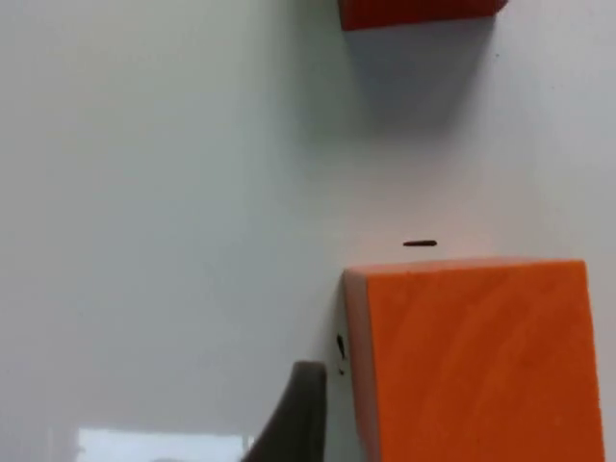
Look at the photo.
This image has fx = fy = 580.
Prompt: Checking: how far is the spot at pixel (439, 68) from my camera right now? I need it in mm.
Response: 180 mm.

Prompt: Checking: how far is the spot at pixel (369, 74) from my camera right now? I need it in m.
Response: 0.179 m.

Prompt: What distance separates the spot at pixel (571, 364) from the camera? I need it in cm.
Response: 12.3 cm.

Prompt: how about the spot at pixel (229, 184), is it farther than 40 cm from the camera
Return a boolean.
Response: False

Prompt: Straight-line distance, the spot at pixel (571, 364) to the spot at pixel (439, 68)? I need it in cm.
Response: 9.9 cm.

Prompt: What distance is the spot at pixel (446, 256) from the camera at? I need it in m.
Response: 0.179 m.

